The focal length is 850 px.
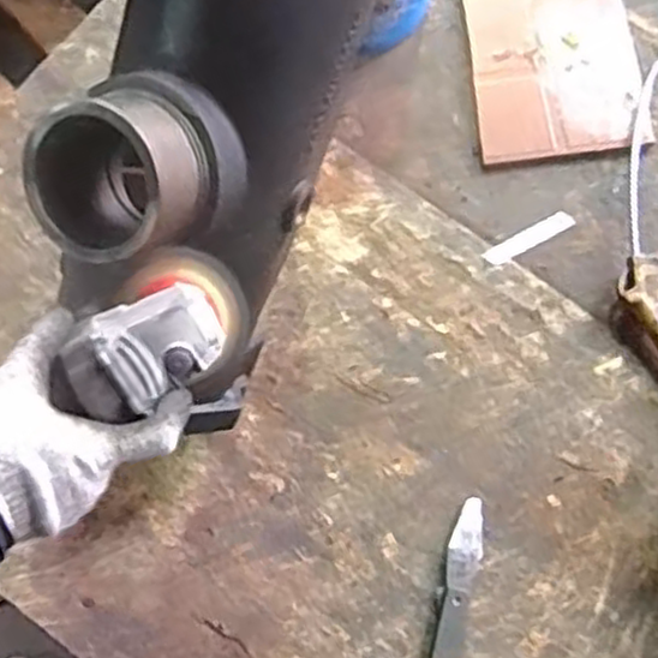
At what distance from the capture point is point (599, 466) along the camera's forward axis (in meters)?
0.85

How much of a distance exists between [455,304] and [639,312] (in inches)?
7.15

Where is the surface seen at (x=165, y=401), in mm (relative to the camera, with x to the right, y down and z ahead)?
(-99, 46, 513)

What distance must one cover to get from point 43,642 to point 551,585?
813 millimetres

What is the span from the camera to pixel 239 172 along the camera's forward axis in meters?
0.63

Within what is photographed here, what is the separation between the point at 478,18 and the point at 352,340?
401mm

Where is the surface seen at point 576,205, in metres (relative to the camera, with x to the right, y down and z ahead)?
(0.261, -0.122, 0.946)

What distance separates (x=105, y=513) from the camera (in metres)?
0.81

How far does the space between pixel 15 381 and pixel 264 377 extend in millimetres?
399

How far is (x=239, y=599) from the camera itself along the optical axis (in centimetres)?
77.5

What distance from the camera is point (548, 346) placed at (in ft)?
2.92

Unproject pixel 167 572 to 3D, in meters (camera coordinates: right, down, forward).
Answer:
(-0.154, 0.232, 0.781)

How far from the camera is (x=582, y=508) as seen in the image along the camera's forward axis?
0.83 meters

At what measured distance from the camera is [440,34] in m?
1.03

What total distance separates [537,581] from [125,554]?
398mm

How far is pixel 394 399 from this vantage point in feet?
2.82

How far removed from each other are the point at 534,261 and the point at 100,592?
55.4 centimetres

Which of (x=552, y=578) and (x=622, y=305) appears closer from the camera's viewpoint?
(x=552, y=578)

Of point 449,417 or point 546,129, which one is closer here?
point 449,417

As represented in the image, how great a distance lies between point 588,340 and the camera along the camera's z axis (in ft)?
2.94

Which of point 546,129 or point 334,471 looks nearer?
point 334,471
